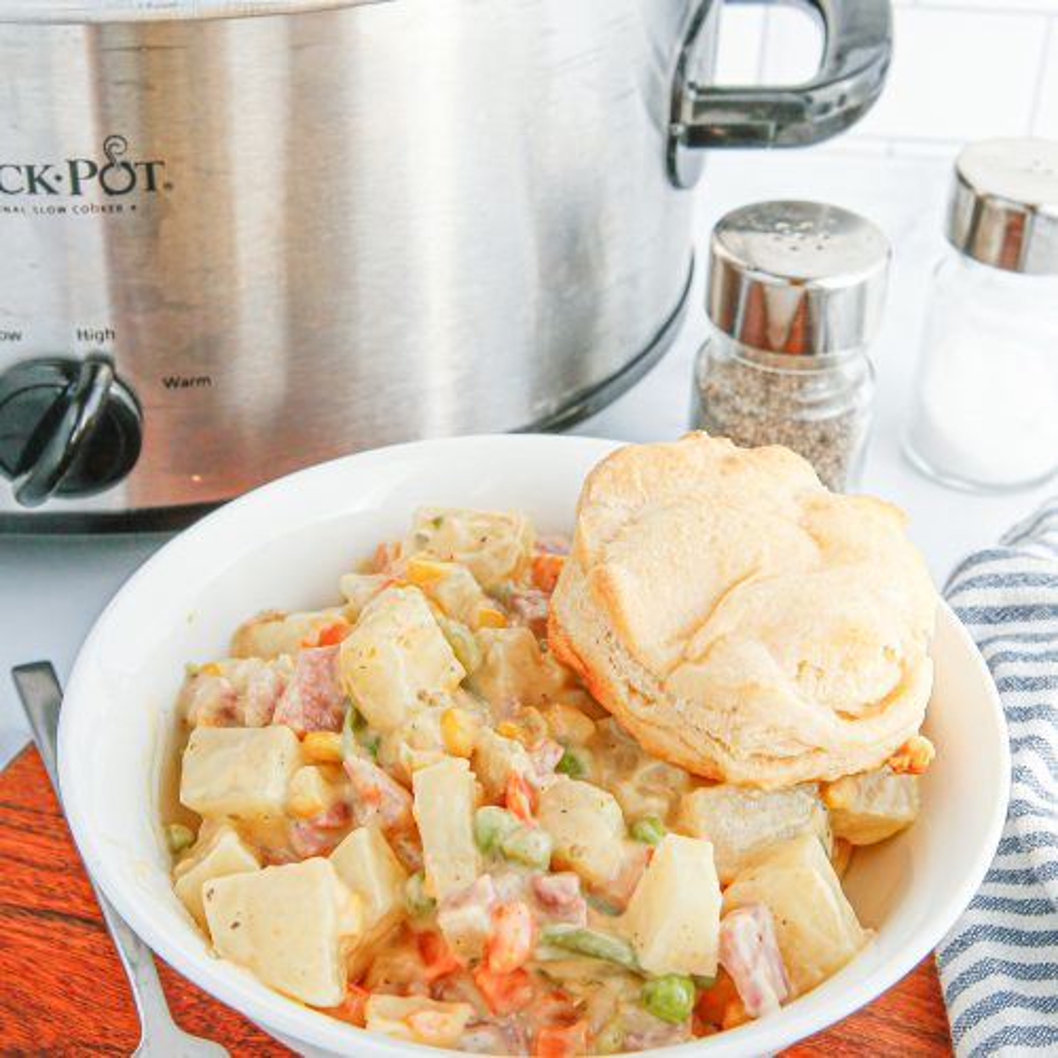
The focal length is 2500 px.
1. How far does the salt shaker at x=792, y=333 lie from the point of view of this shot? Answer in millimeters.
Around 569 millimeters
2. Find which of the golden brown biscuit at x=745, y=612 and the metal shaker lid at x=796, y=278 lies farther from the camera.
The metal shaker lid
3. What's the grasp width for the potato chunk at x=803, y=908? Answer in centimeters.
Around 2.1 centimeters
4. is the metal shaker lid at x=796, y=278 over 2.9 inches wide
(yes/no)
No
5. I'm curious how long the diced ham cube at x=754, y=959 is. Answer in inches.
Around 0.7 inches
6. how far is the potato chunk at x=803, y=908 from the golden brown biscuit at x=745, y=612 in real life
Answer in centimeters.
Around 5.5 centimeters
